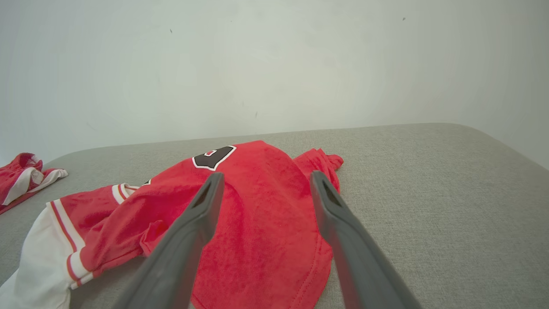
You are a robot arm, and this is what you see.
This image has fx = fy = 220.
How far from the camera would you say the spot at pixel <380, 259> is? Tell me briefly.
Approximately 6.4 centimeters.
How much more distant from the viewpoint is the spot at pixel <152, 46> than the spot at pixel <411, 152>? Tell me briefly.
Close to 26.3 centimeters.
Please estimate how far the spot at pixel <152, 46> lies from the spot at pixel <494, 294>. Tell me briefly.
Just about 80.2 centimeters.
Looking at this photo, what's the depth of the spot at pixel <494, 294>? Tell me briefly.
Around 15.7 centimeters.
